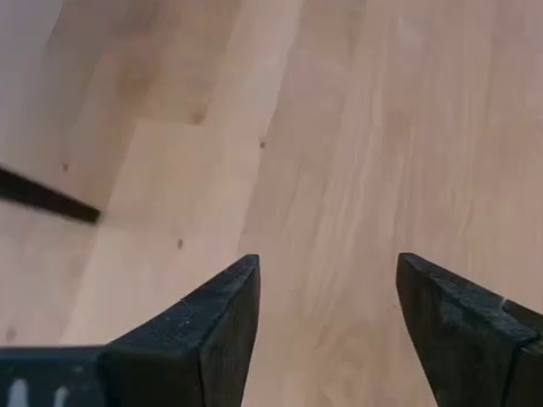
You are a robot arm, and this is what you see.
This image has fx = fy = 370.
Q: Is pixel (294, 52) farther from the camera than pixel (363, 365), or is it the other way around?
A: Pixel (294, 52).
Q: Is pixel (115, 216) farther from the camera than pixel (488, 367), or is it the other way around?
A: Pixel (115, 216).
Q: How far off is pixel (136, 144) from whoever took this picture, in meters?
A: Its depth is about 0.259 m.
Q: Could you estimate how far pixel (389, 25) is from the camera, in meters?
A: Roughly 0.266 m.
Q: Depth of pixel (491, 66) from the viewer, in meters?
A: About 0.248 m from the camera.
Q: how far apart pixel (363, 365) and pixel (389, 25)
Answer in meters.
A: About 0.236 m, straight-line.
